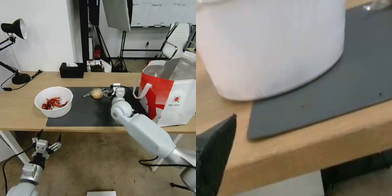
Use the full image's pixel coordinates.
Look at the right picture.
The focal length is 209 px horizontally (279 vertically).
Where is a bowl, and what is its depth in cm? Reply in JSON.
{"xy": [269, 33], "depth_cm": 20.6}
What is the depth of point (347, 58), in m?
0.277
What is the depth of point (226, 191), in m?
0.197
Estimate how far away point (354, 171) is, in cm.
123.2
